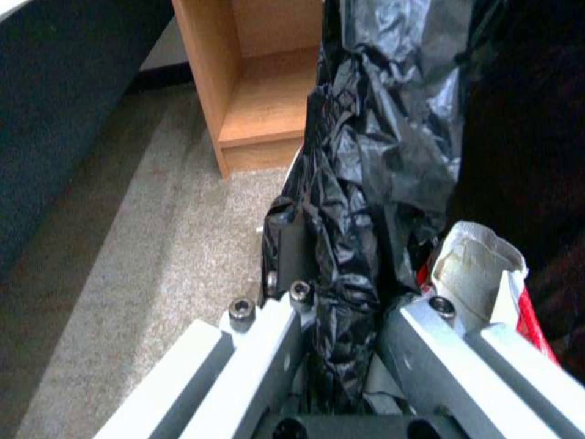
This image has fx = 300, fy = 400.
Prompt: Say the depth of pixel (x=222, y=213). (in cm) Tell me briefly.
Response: About 60.0 cm from the camera.

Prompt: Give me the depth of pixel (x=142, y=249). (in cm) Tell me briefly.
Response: It's 57.9 cm away.

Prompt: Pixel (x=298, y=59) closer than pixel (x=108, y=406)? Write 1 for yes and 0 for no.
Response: 0

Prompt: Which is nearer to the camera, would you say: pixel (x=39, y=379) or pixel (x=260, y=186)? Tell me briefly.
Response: Pixel (x=39, y=379), I think.

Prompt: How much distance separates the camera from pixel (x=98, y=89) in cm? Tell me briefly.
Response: I'd estimate 44.2 cm.

